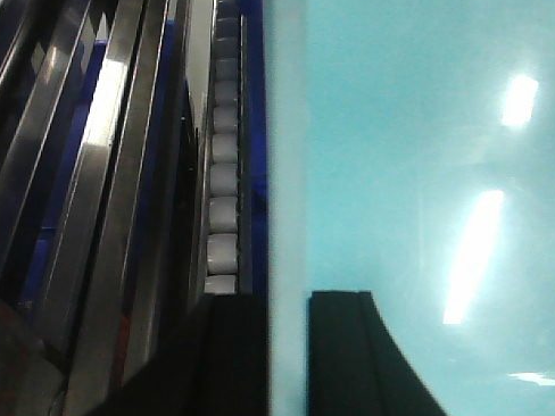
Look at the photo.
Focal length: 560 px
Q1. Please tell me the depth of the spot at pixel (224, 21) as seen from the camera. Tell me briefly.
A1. 65.7 cm, roughly.

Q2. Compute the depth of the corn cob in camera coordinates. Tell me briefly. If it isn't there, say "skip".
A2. skip

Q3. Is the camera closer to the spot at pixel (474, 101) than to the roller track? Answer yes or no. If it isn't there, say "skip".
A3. yes

